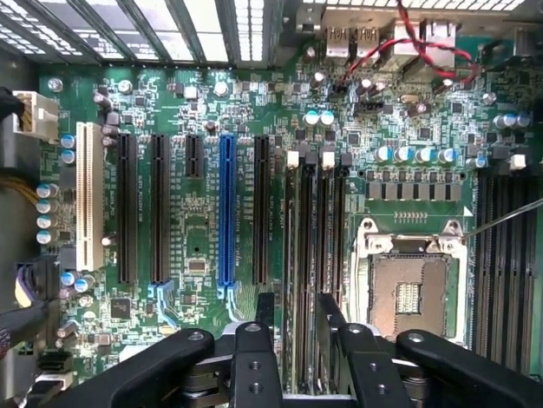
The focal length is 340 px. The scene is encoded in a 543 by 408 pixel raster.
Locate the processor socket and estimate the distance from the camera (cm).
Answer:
[409,294], 21.9 cm

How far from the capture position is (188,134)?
8.29 inches

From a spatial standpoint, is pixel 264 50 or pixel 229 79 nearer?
pixel 264 50

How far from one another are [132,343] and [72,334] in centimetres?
3.7

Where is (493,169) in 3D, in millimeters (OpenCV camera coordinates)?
(135, -21, 207)

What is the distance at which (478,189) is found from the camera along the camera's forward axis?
0.22 metres

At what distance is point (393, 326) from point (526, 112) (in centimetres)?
16.3

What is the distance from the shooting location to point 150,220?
210 millimetres

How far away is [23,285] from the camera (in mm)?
175

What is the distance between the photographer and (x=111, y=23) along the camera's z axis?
16.0 cm

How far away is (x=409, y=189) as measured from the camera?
0.21 metres

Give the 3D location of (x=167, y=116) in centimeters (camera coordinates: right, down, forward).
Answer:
(-6.4, -5.4, 21.0)

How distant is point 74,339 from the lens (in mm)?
210

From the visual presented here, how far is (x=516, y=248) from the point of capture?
220 mm

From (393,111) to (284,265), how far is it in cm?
11.9

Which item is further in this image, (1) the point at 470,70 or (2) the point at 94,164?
(1) the point at 470,70

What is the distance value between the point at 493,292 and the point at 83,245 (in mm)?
257

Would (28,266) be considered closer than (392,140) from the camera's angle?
Yes
